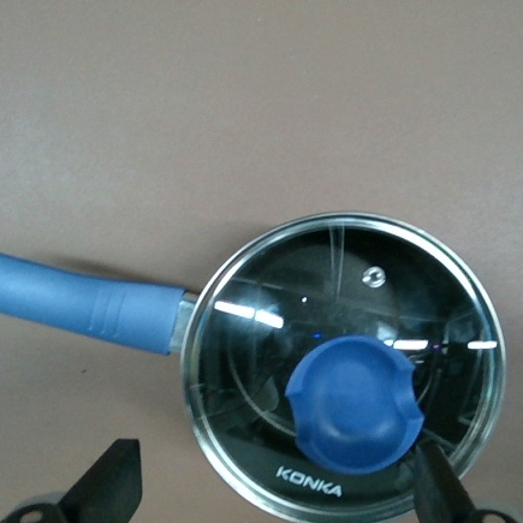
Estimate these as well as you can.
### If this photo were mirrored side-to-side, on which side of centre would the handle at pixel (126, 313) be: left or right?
right

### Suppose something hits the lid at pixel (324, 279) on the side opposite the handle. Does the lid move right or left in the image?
left

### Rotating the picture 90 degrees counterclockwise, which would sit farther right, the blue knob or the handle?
the blue knob

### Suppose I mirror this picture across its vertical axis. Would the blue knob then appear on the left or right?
left

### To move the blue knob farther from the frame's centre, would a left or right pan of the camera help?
left

